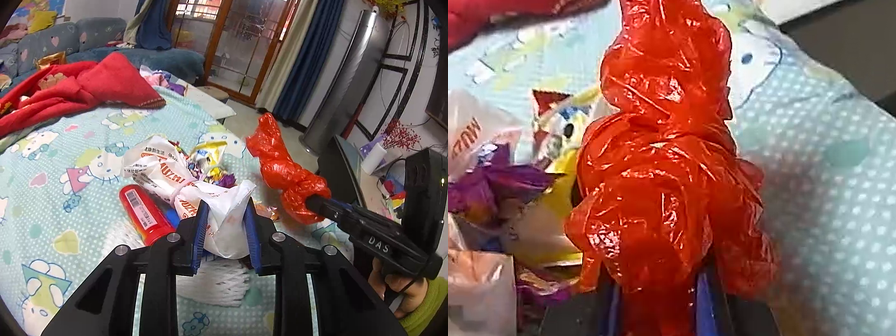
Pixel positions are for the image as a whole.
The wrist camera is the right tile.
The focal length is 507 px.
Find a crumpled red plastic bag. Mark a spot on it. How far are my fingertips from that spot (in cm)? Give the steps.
Where the fingertips would meet: at (662, 274), depth: about 12.9 cm
Crumpled red plastic bag: at (663, 131), depth: about 14.6 cm
Ahead = object depth - fingertip depth = 14.6 - 12.9 = 1.7 cm
Right of the fingertips: about 0.0 cm
Down from the fingertips: about -3.8 cm
Distance = sqrt(ahead^2 + right^2 + down^2) = sqrt(1.7^2 + 0.0^2 + (-3.8)^2) = 4.2 cm
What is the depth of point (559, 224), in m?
0.209
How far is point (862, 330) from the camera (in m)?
0.146
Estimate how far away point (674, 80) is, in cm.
16.1
